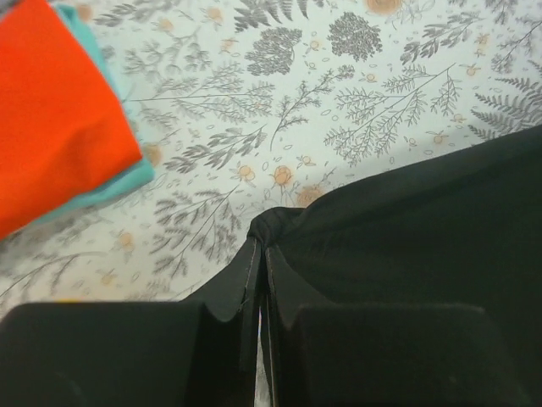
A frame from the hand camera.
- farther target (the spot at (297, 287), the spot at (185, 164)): The spot at (185, 164).
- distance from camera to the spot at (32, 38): 12.4 inches.
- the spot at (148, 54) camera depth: 14.7 inches.
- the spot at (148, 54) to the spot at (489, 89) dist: 14.7 inches.
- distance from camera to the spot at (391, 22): 14.5 inches.
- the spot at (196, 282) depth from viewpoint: 12.6 inches.
